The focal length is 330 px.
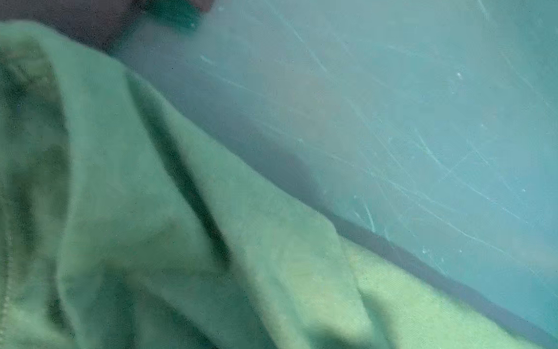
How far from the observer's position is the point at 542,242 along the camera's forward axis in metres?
0.216

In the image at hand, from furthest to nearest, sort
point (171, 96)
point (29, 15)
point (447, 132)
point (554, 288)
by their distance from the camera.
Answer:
point (554, 288)
point (447, 132)
point (171, 96)
point (29, 15)

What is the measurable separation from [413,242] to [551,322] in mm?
146

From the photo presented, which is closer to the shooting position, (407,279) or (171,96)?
(171,96)

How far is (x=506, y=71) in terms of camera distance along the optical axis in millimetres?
186

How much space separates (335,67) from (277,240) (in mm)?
72

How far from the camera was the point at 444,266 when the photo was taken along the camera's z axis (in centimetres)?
18.0

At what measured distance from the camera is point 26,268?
0.091 meters

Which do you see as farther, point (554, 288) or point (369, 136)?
point (554, 288)

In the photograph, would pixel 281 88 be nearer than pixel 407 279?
Yes

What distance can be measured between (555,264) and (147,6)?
0.275 meters

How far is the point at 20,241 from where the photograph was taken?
8.9 centimetres

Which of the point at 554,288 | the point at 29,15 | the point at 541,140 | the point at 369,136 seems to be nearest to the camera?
the point at 29,15

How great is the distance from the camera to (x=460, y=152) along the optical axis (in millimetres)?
177

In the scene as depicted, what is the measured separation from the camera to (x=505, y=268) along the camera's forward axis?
20.2 cm

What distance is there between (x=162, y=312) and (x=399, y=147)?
123 mm

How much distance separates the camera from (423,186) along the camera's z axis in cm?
16.9

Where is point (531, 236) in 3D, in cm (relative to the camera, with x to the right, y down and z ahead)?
(15.4, 3.7, 21.0)

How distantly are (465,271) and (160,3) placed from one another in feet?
0.635

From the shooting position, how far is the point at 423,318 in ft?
0.534

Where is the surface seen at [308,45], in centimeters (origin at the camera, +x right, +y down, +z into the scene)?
(1.1, -4.8, 13.5)

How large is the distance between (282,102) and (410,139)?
0.069 meters

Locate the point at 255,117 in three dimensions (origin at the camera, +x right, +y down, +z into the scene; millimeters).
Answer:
(-10, -20, 128)
